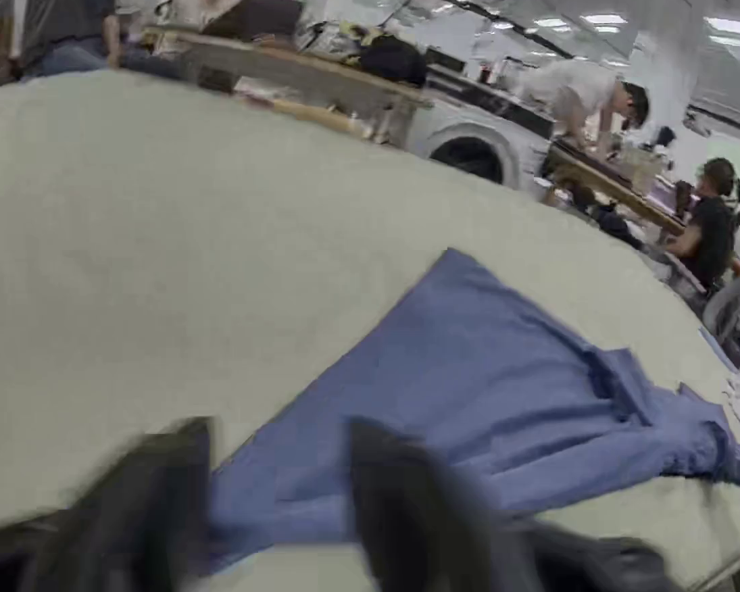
[request] Can you tell me which is farther away, point (533, 107) or point (457, 513)? Reply in plain English.
[reply] Between point (533, 107) and point (457, 513), the greater distance from the camera belongs to point (533, 107).
[request] Can you tell me which is farther away, point (128, 224) or point (421, 265)? Reply in plain English.
[reply] Between point (128, 224) and point (421, 265), the greater distance from the camera belongs to point (421, 265).
[request] Can you tell me which is farther away, point (253, 295) or point (94, 5)? Reply in plain English.
[reply] Between point (253, 295) and point (94, 5), the greater distance from the camera belongs to point (94, 5).
[request] What's the 3D distance point (533, 107) to point (421, 265) in mm? Reply in plain English.
[reply] In the real scene, point (533, 107) and point (421, 265) are separated by 1274 mm, point to point.
[request] At what distance from the camera does point (238, 310) appear in mm? Reply in plain English.
[reply] By my estimate, point (238, 310) is 295 mm from the camera.
